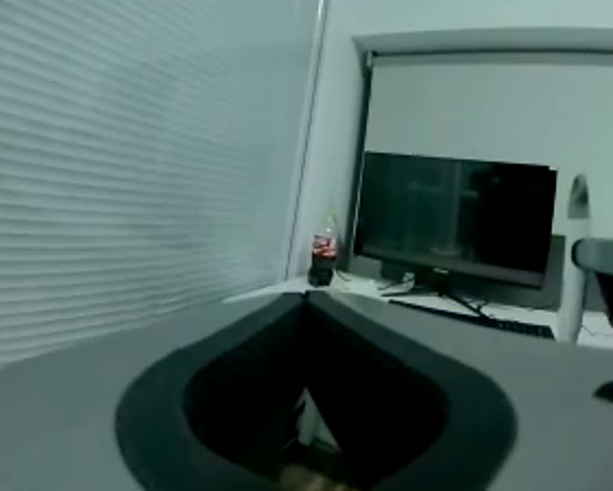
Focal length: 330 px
Comparing the surface at x=162, y=5 and the surface at x=415, y=101, the smaller distance from the camera belongs to the surface at x=162, y=5.
The depth at the surface at x=548, y=70 is 950 mm.
Along the camera's viewing axis, the surface at x=522, y=90 is 1011 mm out.
From where the picture was taken, the surface at x=343, y=123 is about 1246 mm away.
